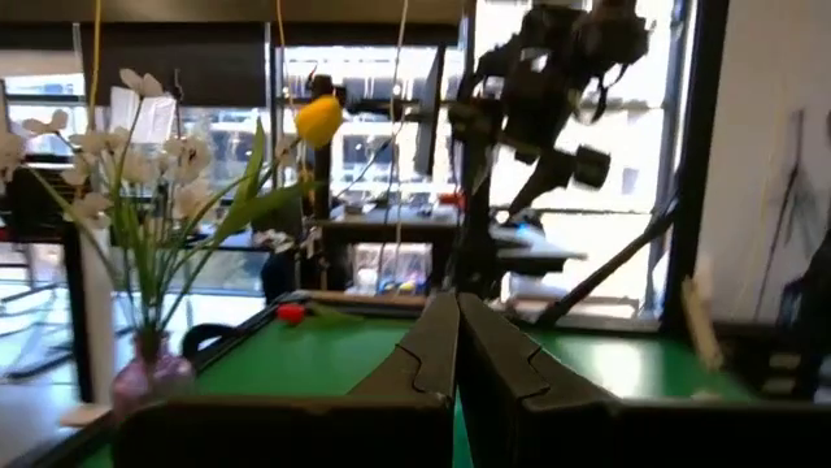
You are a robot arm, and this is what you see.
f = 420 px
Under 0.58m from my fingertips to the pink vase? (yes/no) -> Yes.
